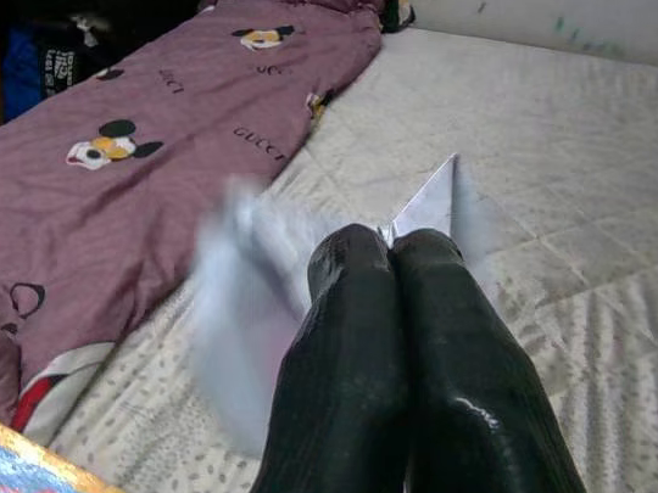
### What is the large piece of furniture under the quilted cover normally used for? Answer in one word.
Sleeping

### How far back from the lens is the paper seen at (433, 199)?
I'd say 4.6 inches.

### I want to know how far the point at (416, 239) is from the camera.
I'd say 3.7 inches.

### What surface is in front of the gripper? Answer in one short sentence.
It is a bed with a pale, quilted, patterned cover.

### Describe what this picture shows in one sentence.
Two black gripper fingers reach over a pale quilted bed, with a blurry whitish item and a pointed white piece near them and a purple cartoon-print blanket on the left.

